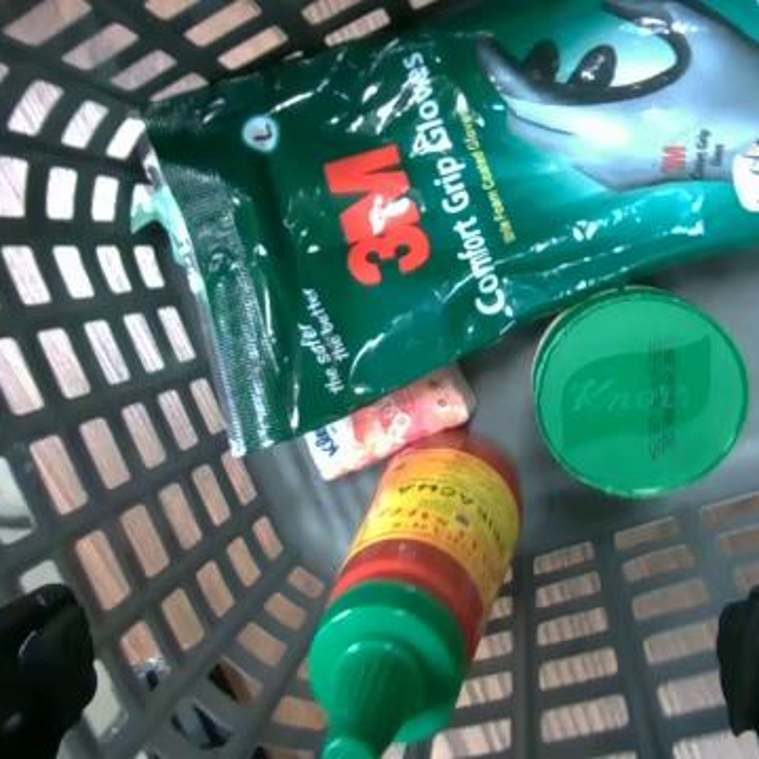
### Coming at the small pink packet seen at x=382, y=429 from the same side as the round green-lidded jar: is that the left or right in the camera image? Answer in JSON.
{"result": "right"}

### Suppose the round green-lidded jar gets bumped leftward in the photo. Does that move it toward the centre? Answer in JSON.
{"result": "yes"}

